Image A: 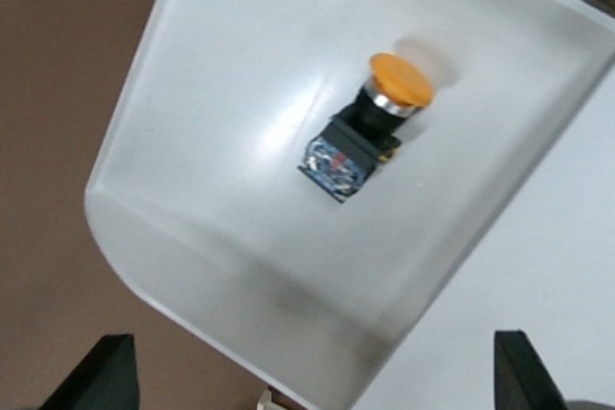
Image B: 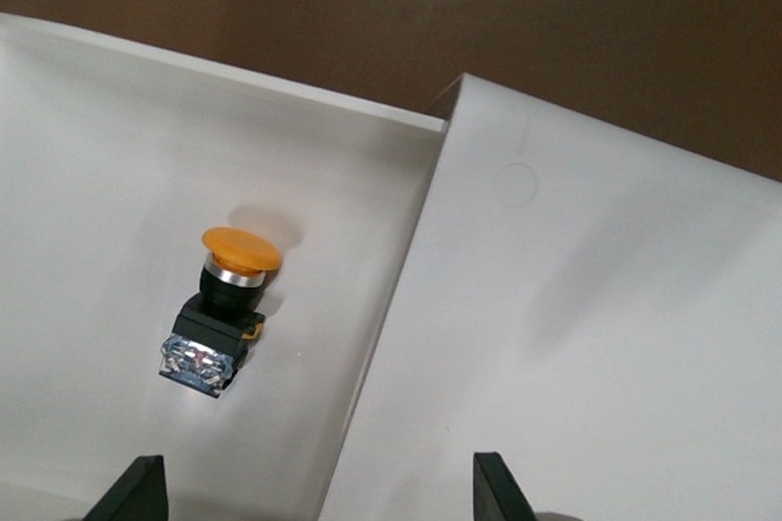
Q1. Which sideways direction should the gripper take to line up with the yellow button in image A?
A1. Right

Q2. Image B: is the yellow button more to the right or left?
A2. Left

